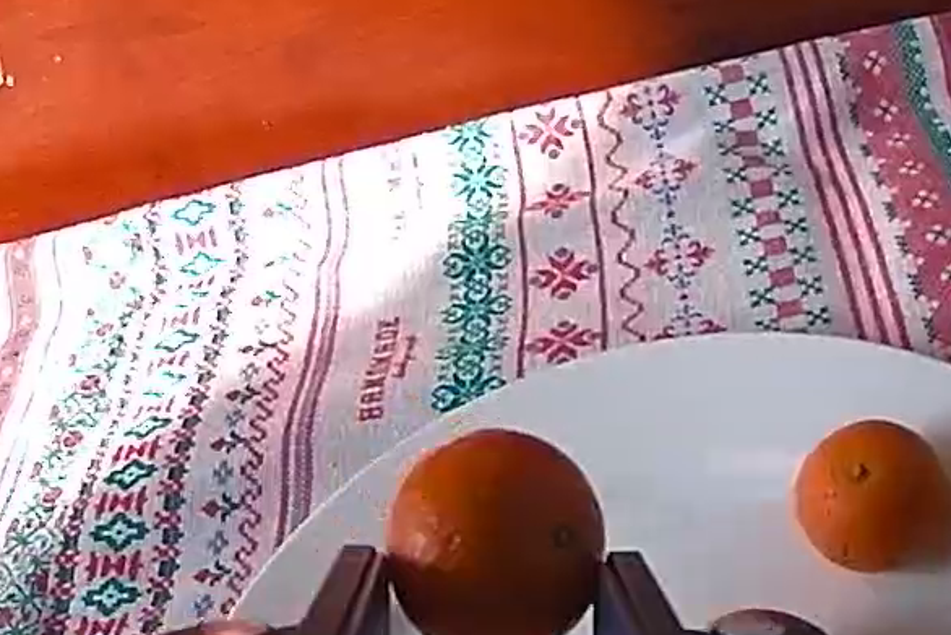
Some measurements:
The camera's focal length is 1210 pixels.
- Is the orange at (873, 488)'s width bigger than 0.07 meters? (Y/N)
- N
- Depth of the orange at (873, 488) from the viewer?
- 0.216 meters
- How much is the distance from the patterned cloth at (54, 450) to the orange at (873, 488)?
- 0.237 meters
